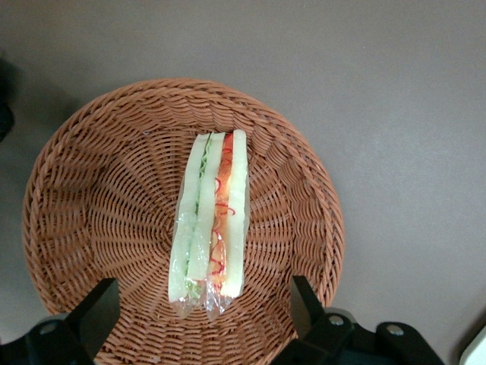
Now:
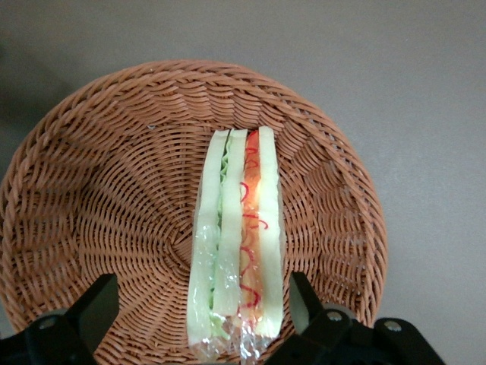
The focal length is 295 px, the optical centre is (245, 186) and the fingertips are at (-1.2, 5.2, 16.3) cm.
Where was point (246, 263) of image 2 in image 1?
[216, 241]
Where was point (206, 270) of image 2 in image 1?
[184, 247]
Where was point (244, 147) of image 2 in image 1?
[222, 147]
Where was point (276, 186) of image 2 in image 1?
[244, 180]
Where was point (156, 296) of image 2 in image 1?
[156, 275]
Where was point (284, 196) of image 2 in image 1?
[259, 188]
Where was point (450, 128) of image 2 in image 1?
[407, 123]
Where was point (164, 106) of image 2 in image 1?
[154, 116]
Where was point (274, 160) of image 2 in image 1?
[244, 159]
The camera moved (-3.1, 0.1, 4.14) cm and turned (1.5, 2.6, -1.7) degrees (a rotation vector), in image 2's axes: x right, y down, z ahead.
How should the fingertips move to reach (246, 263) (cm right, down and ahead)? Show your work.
In image 1: (216, 241)
Lens distortion: small
Without the rotation = (216, 241) rotated by (-1.5, -2.6, 1.7) degrees = (200, 248)
Parallax in x = 200 − 246 = -46 px
Pixels from centre = 200 − 245 = -45 px
Depth = (focal length × move right − pixels from centre × move ahead) ÷ parallax = (295 × (-3.1) − (-45) × 4.14) ÷ (-46) = (-914.5 − (-186.3)) ÷ (-46) = -728.2 ÷ (-46) = 15.8 cm
Right of the camera = (x − centre x) × depth ÷ focal length = (246 − 245) × 15.8 ÷ 295 = 0.1 cm
Down from the camera = (y − centre y) × depth ÷ focal length = (263 − 186) × 15.8 ÷ 295 = 4.1 cm
Offset = (right, down, depth) − fingertips = (0.1, 4.1, 15.8) − (-1.2, 5.2, 16.3) = (1.3, -1.1, -0.5) cm
If I closed now, would that point be between the fingertips? maybe
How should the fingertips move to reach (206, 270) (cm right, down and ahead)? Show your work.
In image 1: (184, 247)
Lens distortion: small
Without the rotation = (184, 247) rotated by (-1.5, -2.6, 1.7) degrees = (168, 254)
Parallax in x = 168 − 206 = -38 px
Pixels from centre = 168 − 245 = -77 px
Depth = (focal length × move right − pixels from centre × move ahead) ÷ parallax = (295 × (-3.1) − (-77) × 4.14) ÷ (-38) = (-914.5 − (-318.78)) ÷ (-38) = -595.72 ÷ (-38) = 15.7 cm
Right of the camera = (x − centre x) × depth ÷ focal length = (206 − 245) × 15.7 ÷ 295 = -2.1 cm
Down from the camera = (y − centre y) × depth ÷ focal length = (270 − 186) × 15.7 ÷ 295 = 4.5 cm
Offset = (right, down, depth) − fingertips = (-2.1, 4.5, 15.7) − (-1.2, 5.2, 16.3) = (-0.9, -0.7, -0.6) cm
If I closed now, would that point be between the fingertips? yes
